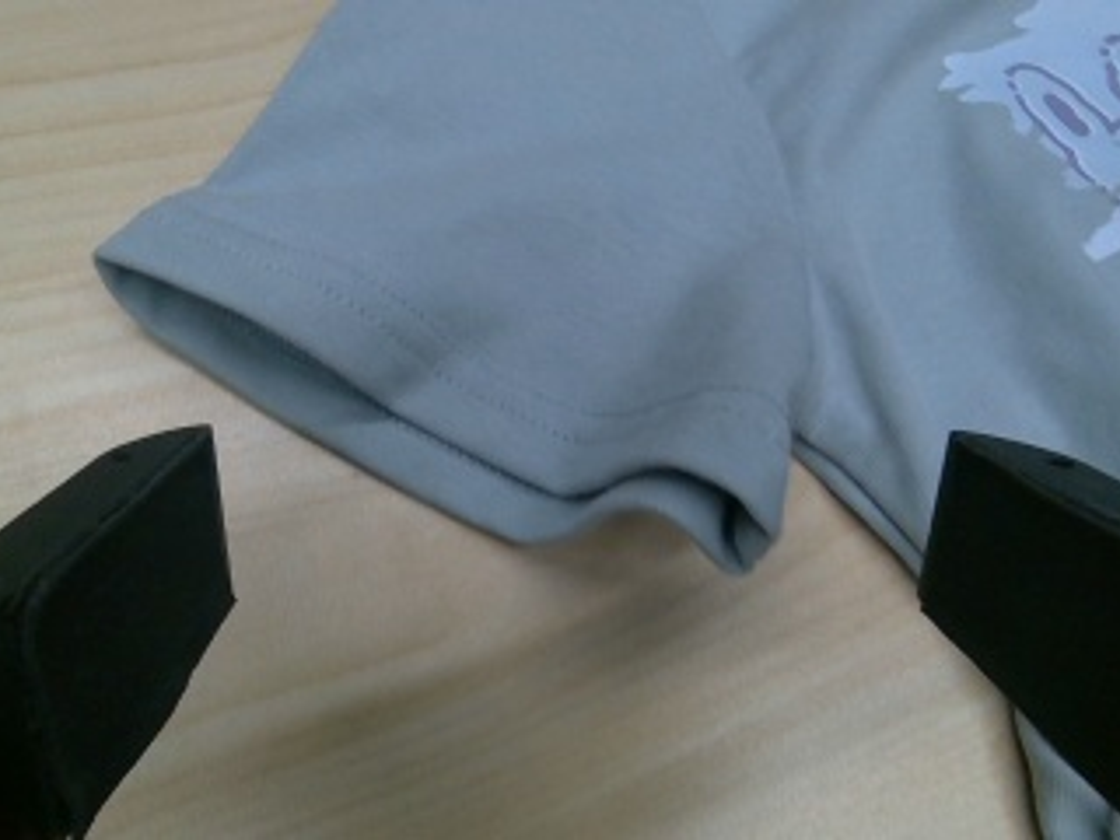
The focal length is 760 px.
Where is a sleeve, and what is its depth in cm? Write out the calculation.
Pixel: (474, 271)
Opposite edges: (151, 210), (806, 299)
Apparent span = √((806 − 151)² + (299 − 210)²) = 661 px
Physical span ≈ 13.0 cm
Depth = focal length × physical span / apparent span = 760 × 13.0 / 661 = 14.9 cm
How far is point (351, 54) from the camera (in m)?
0.17
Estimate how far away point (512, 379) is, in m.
0.15
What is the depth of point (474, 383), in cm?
14.5
